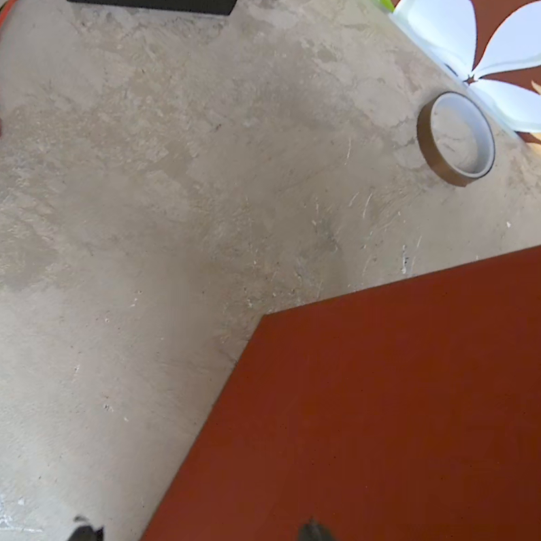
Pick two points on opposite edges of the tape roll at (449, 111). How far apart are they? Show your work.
True span ≈ 8.8 cm
Edges: (433, 98), (477, 179)
Apparent span = √((477 − 433)² + (179 − 98)²) = 92 px
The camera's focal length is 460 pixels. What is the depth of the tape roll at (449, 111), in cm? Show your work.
Depth = focal length × true span ÷ apparent span = 460 × 8.8 ÷ 92 = 44.0 cm
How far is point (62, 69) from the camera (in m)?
0.33
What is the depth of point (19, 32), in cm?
32.2
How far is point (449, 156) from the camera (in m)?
0.46
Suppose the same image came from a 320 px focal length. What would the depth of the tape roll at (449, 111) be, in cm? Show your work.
Depth = focal length × true span ÷ apparent span = 320 × 8.8 ÷ 92 = 30.6 cm
